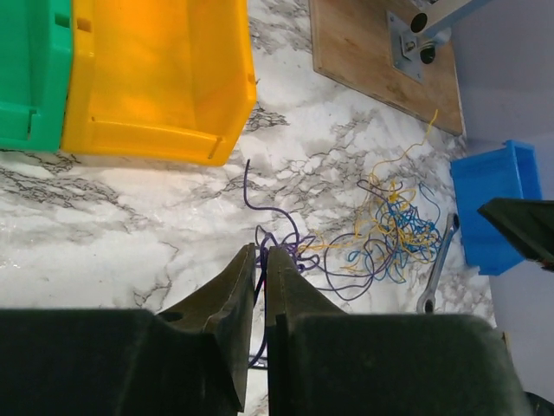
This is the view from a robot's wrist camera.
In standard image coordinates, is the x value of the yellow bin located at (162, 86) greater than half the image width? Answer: no
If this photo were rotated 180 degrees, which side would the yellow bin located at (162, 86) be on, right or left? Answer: right
